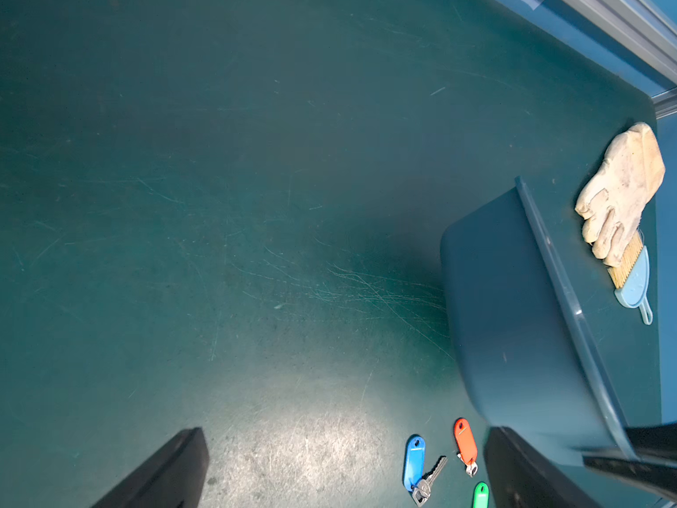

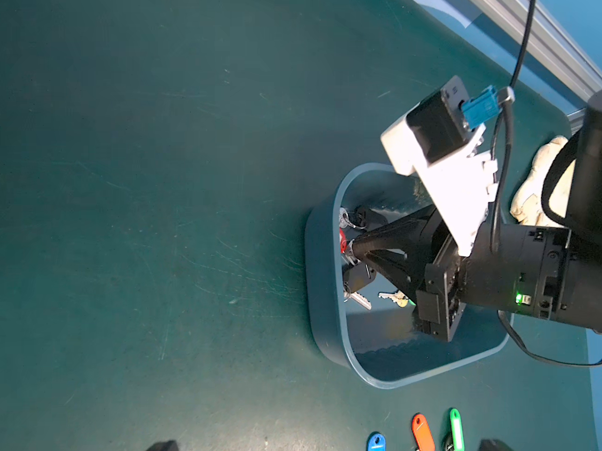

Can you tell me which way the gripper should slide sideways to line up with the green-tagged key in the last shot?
Right
